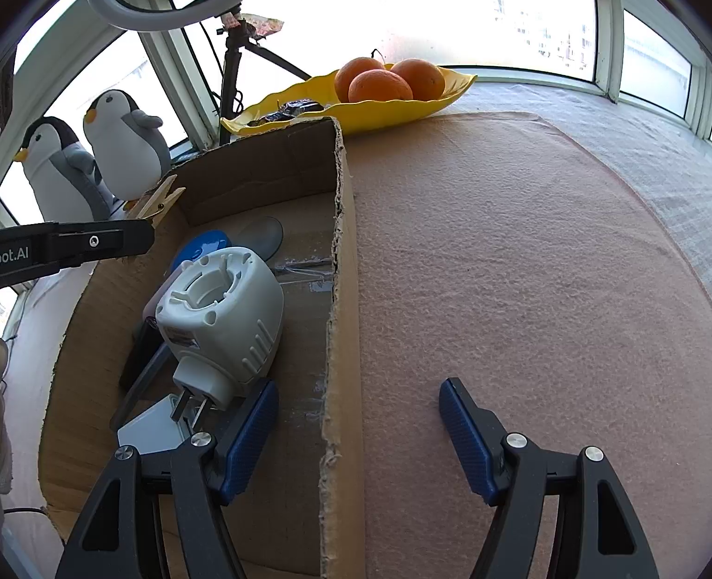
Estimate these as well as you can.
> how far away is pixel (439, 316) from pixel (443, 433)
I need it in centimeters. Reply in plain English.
~5.8cm
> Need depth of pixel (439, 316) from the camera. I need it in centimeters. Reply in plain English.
Roughly 14.1cm.
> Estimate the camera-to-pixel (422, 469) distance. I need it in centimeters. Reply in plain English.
Looks like 10.0cm.
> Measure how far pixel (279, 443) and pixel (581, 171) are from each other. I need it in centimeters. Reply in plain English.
Straight line: 31.4cm.
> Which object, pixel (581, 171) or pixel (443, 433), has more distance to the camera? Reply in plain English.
Pixel (581, 171) is farther.
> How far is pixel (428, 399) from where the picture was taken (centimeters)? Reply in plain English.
11.8cm from the camera.
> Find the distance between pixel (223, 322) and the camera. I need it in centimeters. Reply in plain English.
Around 10.0cm.
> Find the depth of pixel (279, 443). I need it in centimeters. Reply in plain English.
Its depth is about 11.5cm.
